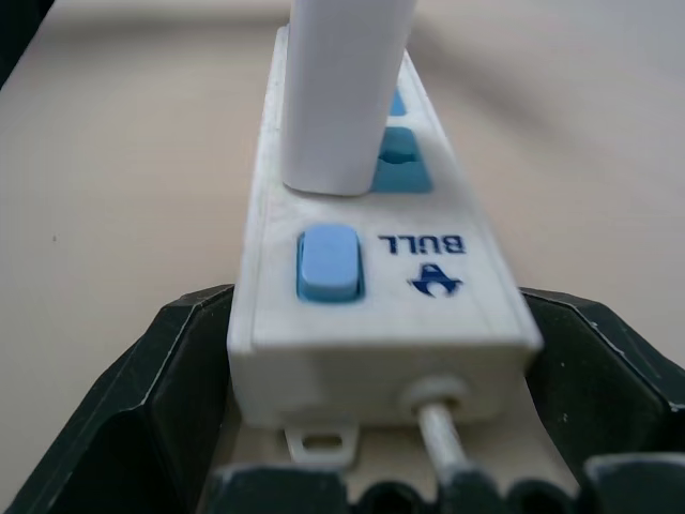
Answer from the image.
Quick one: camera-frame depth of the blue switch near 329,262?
7.8 centimetres.
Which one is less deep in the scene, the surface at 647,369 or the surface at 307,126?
The surface at 647,369.
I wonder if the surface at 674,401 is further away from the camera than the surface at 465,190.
No.
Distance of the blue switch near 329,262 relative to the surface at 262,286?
1.3 centimetres.
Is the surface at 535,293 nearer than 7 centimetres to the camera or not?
No.
